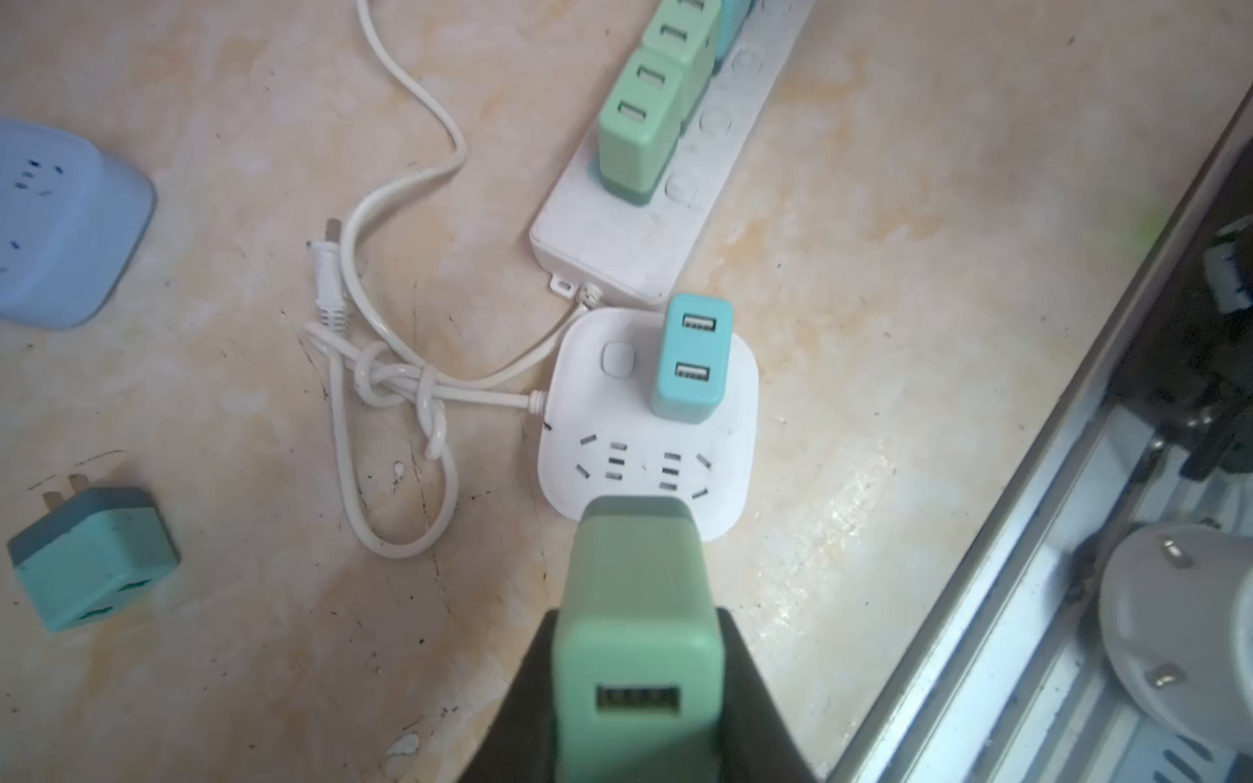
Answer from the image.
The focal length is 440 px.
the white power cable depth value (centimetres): 21.0
